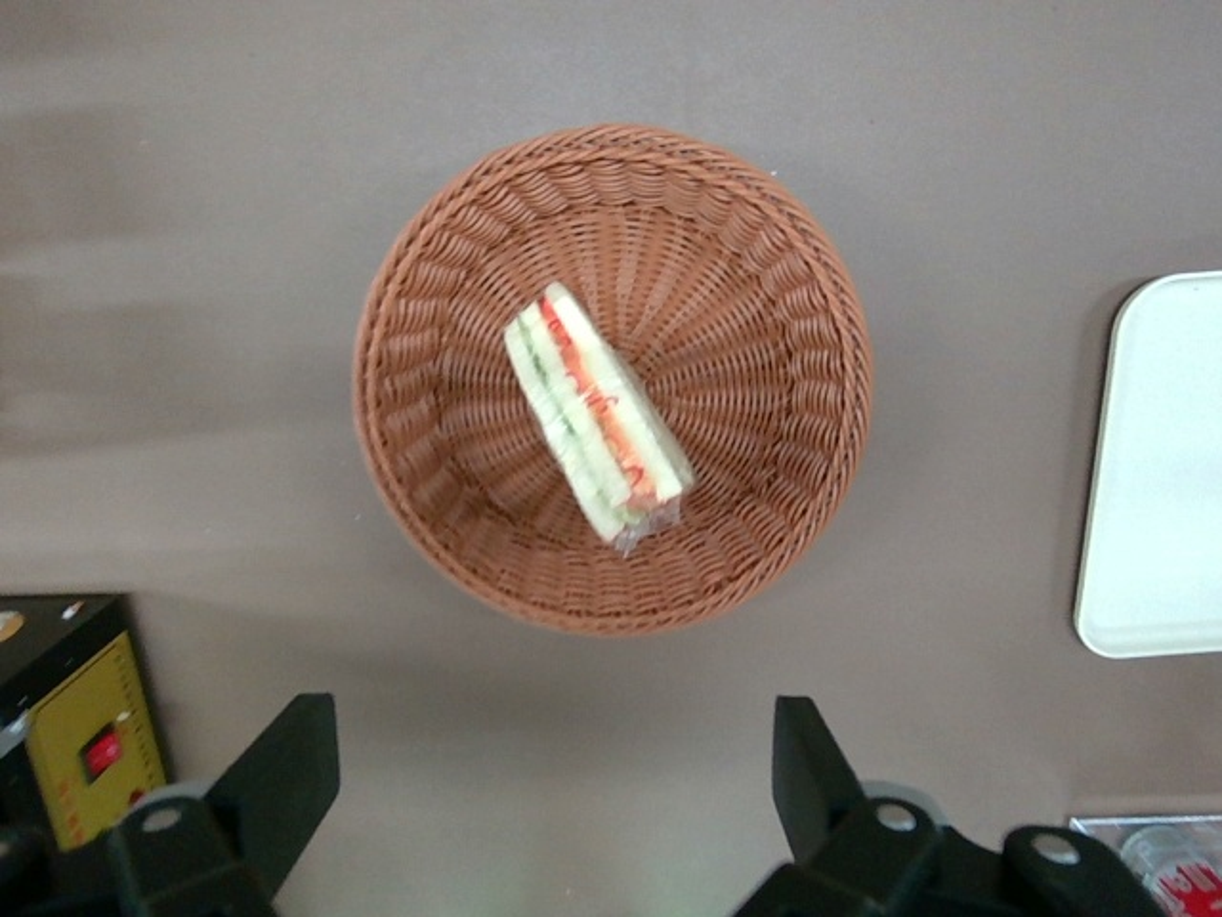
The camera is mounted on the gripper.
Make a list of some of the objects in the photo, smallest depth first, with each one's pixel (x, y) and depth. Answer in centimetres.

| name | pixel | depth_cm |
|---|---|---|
| wrapped sandwich | [627, 472] | 36.4 |
| brown wicker basket | [741, 319] | 44.0 |
| yellow and black box | [81, 746] | 46.1 |
| white plastic tray | [1150, 583] | 51.4 |

